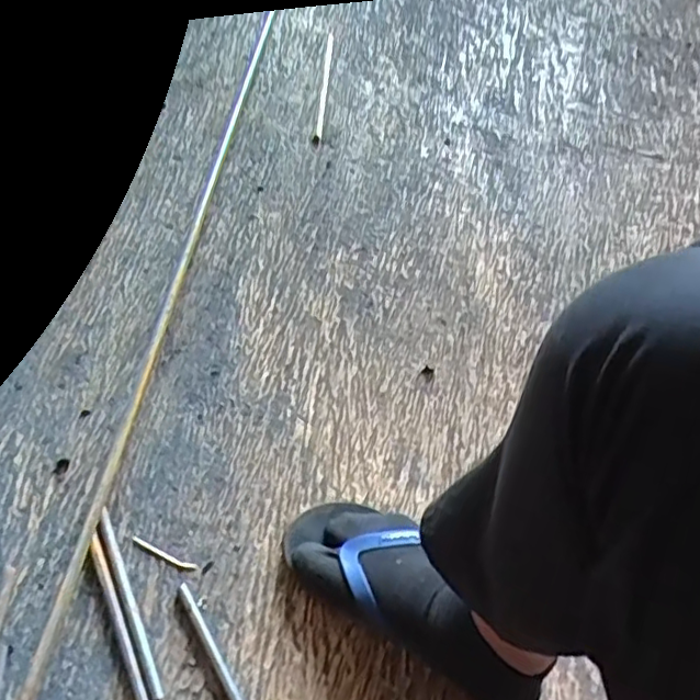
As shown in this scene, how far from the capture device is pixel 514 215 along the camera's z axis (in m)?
0.89

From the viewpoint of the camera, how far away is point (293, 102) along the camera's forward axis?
0.99 meters

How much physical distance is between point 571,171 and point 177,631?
765 mm

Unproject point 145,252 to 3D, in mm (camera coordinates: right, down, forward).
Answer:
(-257, -122, 837)

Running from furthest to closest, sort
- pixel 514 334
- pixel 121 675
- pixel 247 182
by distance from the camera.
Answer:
1. pixel 247 182
2. pixel 514 334
3. pixel 121 675

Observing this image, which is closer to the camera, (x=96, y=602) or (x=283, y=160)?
(x=96, y=602)

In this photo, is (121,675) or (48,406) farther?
(48,406)

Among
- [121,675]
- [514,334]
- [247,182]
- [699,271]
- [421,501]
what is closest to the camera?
[699,271]

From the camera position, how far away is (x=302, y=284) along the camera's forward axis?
820 millimetres

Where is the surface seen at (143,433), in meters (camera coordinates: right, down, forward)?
(-0.222, 0.090, 0.713)

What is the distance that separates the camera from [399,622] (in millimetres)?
568

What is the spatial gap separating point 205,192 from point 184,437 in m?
0.34

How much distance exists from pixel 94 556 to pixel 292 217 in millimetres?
471

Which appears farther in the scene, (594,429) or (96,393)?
(96,393)

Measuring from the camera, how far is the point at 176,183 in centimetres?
90.3

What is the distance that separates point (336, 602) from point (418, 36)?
892 mm

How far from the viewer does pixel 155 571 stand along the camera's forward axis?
64.5 cm

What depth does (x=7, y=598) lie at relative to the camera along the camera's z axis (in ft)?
2.06

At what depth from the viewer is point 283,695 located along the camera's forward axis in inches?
23.50

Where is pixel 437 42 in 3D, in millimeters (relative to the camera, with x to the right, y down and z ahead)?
(142, -502, 1085)

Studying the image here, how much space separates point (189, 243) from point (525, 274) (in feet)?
1.36

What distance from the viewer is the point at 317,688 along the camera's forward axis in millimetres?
600

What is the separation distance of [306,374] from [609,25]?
0.86 meters
